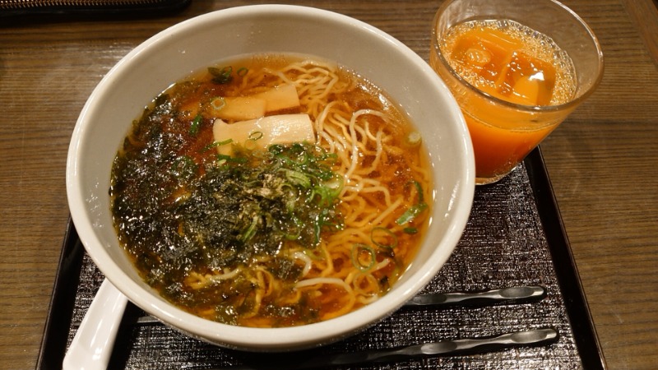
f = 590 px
[INFO] Euclidean distance the bamboo shoot piece at column 263, row 131 to the orange juice at column 507, row 81: 129 mm.
[INFO] the bamboo shoot piece at column 263, row 131 width (real): 15 mm.
[INFO] width (the orange juice): 74 mm.
[INFO] viewer distance to the orange juice: 307 mm.
[INFO] the bamboo shoot piece at column 263, row 131 longest dimension: 47 mm.
